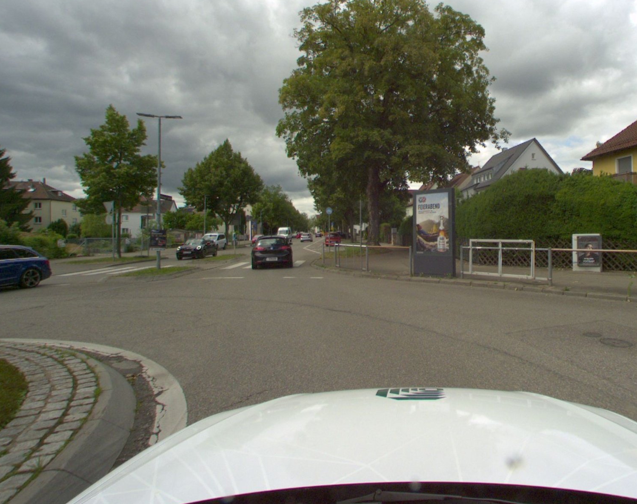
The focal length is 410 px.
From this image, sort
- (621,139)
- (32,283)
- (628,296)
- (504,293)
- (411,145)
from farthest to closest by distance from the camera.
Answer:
(621,139) → (411,145) → (32,283) → (504,293) → (628,296)

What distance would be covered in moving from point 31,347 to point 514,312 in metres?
7.19

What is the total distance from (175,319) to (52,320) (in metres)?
2.43

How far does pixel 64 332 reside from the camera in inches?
317

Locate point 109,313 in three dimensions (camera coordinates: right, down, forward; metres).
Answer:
(-4.08, 1.21, 9.59)

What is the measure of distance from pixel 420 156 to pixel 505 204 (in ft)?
25.7

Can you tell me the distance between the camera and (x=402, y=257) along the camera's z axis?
18939mm

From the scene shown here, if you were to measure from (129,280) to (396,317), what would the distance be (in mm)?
11667

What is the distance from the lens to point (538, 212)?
12.3 meters

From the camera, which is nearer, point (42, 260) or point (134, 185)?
point (42, 260)

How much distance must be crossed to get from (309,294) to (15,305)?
6.85 meters

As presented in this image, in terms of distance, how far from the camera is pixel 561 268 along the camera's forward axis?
38.5ft

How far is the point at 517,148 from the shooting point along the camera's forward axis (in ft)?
156

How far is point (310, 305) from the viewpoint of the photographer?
8900 mm

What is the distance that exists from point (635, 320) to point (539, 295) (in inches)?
101

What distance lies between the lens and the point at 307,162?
86.9ft

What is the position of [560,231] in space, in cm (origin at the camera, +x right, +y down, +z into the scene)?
(769, -60, 1185)

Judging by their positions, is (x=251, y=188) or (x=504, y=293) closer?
(x=504, y=293)

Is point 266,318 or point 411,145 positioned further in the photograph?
point 411,145

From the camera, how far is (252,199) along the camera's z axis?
177ft

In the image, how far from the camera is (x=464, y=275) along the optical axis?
1143 cm

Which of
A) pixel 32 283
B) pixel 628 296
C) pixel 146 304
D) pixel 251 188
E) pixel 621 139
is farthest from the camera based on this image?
pixel 251 188

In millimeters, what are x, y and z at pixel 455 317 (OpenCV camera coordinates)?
(2336, 1107, 6725)
